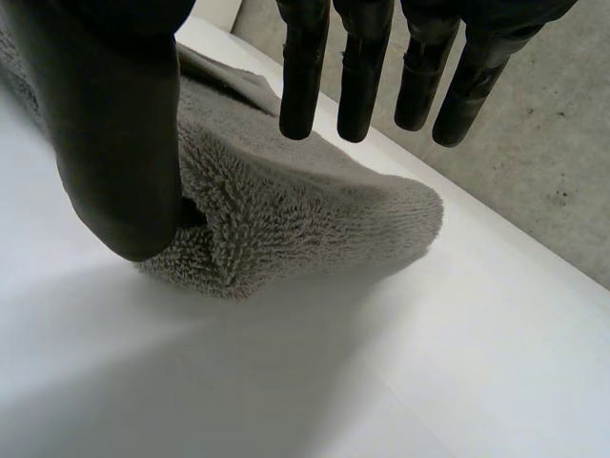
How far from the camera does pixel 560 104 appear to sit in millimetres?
544

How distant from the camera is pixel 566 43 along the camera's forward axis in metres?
0.533

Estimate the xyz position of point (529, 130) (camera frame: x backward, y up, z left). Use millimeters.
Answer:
(-571, 147, -349)

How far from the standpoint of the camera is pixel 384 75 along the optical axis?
2.285 feet

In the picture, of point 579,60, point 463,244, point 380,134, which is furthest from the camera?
point 380,134

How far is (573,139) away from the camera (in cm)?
53.9

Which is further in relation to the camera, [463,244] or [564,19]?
[564,19]

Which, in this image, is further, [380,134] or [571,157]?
[380,134]

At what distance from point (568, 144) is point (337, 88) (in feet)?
1.358

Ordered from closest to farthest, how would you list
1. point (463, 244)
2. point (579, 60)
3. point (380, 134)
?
point (463, 244) < point (579, 60) < point (380, 134)

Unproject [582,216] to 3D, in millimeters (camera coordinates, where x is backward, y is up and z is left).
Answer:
(-543, 14, -410)

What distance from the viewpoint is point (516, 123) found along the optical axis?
58.0 centimetres

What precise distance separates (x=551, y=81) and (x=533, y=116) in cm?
5.3

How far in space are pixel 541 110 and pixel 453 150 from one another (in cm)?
13.8

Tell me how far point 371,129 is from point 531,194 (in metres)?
0.287

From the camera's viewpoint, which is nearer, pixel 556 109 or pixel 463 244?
pixel 463 244

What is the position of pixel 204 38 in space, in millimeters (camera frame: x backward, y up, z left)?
(-666, 334, 174)

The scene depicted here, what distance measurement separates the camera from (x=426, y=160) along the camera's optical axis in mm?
667

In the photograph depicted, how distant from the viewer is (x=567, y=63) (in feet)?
1.753

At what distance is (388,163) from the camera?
0.549 m

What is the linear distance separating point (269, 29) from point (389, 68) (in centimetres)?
32.3

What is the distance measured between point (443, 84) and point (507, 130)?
132mm

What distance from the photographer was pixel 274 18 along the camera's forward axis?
83.7 cm
